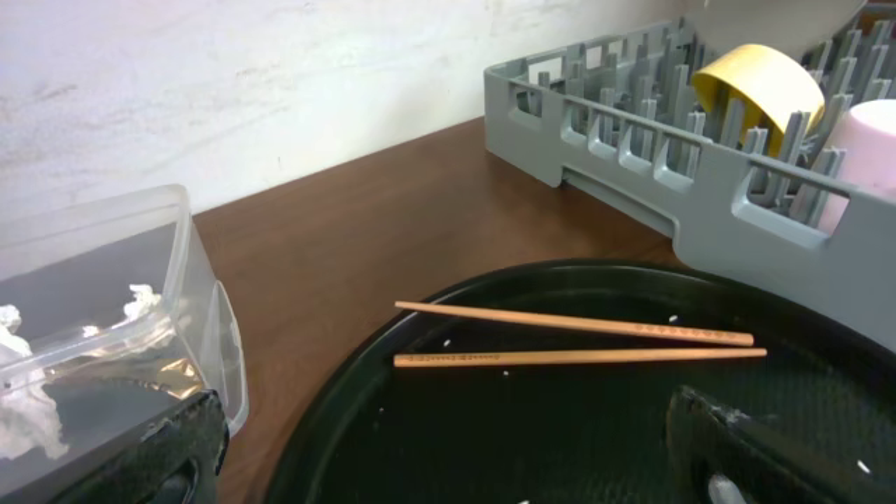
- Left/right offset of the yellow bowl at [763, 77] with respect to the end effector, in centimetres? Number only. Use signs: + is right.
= 27.5
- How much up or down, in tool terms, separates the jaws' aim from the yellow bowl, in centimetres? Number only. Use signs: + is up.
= 3.7
